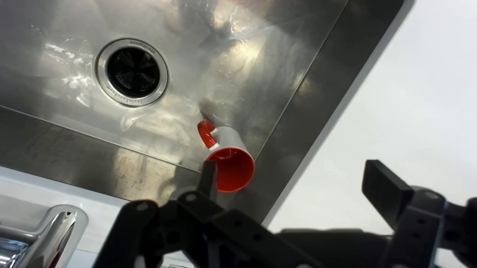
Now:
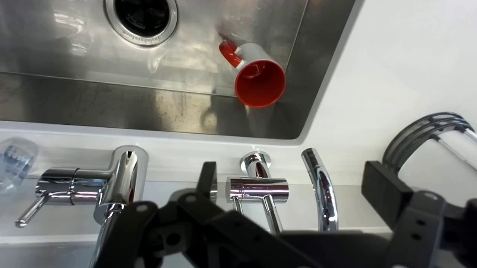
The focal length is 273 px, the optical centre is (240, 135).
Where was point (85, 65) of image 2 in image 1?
[55, 108]
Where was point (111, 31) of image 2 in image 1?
[95, 83]
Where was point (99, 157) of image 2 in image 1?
[30, 212]
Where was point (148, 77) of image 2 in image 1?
[118, 134]
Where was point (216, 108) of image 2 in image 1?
[178, 181]
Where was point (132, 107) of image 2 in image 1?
[89, 162]
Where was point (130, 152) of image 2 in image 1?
[69, 213]
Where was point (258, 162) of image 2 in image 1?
hidden
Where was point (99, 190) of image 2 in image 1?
[13, 256]
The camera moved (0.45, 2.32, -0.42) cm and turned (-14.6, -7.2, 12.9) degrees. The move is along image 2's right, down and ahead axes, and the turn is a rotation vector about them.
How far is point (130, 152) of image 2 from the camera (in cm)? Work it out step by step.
In image 1: (69, 213)
Lens distortion: small
With the camera's turn undone = (69, 213) rotated by (14.6, 7.2, -12.9) degrees = (132, 168)
Disparity in y = 168 − 152 = 16 px
Pixels from centre = 168 − 135 = 33 px
Depth = (focal length × move down − pixels from centre × move ahead) ÷ disparity = (273 × 2.32 − 33 × (-0.42)) ÷ 16 = (633.36 − (-13.86)) ÷ 16 = 647.22 ÷ 16 = 40.5 cm
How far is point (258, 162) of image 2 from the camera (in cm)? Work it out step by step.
In image 1: hidden, so can't triangulate
Depth by eye ≈ 44.6 cm
